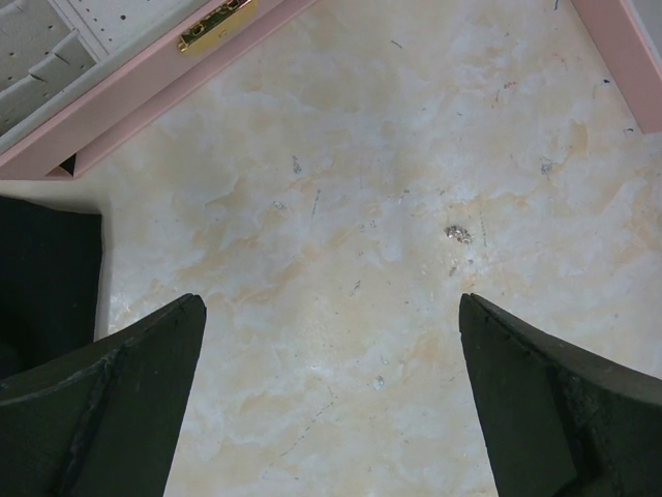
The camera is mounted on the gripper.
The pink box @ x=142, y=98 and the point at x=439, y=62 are 16.6 centimeters apart.
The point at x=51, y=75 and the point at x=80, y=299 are 12.7 centimeters apart.
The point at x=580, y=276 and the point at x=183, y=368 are 26.0 centimeters apart.
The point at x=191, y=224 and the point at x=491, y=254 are 18.5 centimeters apart.
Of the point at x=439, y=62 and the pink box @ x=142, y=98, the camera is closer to the pink box @ x=142, y=98.
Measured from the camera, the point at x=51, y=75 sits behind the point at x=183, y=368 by 5.0 centimeters.
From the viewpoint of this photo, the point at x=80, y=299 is 25.2 centimeters away.
